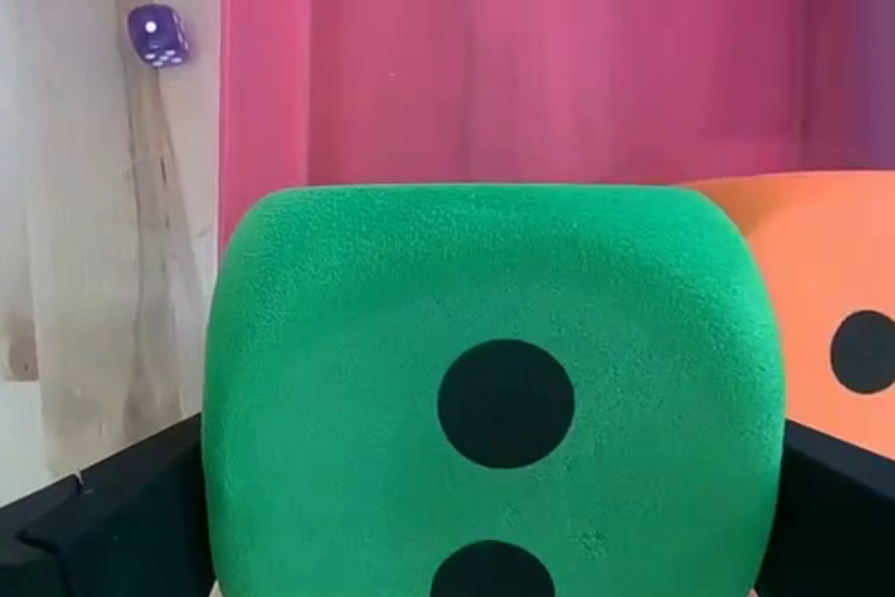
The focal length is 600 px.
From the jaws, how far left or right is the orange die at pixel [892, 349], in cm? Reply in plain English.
The lateral shift required before the jaws line up with the orange die at pixel [892, 349] is 8.7 cm to the right.
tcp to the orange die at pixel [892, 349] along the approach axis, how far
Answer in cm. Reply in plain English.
The approach-axis offset between the TCP and the orange die at pixel [892, 349] is 2.1 cm.
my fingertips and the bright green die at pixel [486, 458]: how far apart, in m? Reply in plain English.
Distance from the claw tips to the bright green die at pixel [486, 458] is estimated at 0.034 m.
